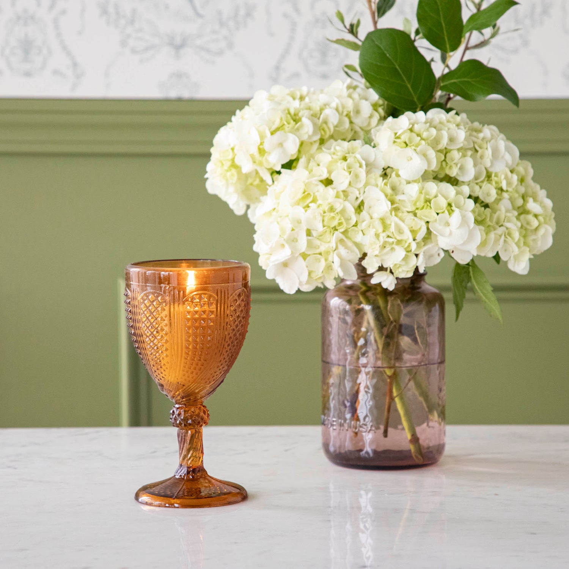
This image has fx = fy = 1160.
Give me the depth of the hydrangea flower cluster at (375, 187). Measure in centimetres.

84.3cm

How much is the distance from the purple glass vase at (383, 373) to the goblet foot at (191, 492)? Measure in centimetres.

18.0cm

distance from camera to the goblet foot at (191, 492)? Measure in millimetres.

822mm

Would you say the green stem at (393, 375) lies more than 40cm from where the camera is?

Yes

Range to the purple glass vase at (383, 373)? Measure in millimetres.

898mm

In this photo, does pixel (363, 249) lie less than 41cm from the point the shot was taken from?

No

